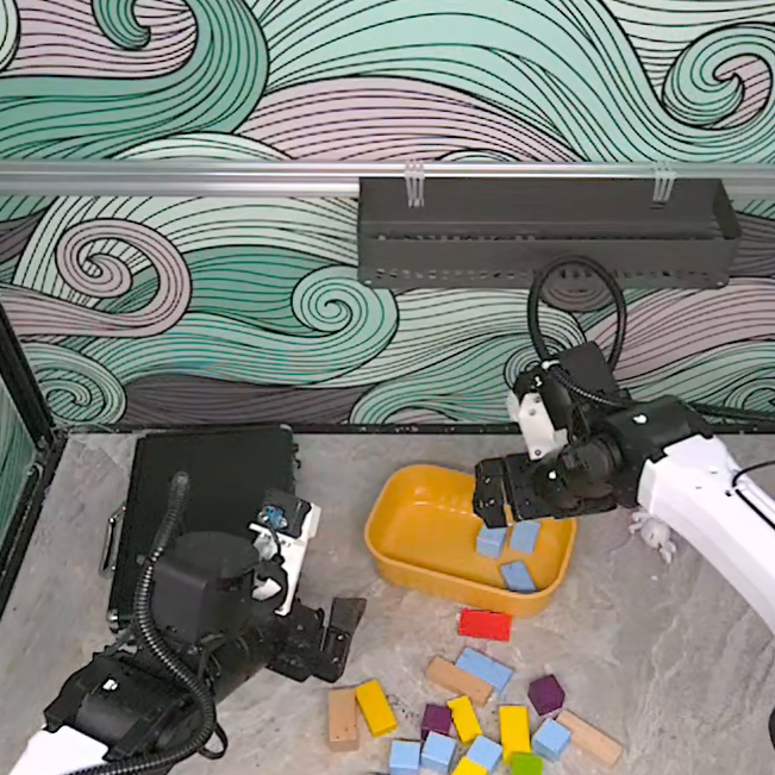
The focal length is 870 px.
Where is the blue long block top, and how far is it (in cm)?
(485, 667), 98.0 cm
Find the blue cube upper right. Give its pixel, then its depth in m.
(552, 738), 0.913 m
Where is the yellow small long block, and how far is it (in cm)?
(466, 722), 94.2 cm
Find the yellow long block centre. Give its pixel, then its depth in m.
(514, 729), 0.933 m
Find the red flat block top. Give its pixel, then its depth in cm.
(474, 625), 103.9 cm
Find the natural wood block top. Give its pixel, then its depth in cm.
(444, 672), 98.2 cm
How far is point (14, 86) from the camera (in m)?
0.91
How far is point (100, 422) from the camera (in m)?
1.27
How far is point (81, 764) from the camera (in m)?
0.50
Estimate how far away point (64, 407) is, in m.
1.25
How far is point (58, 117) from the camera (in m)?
0.94
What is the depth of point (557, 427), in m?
0.75
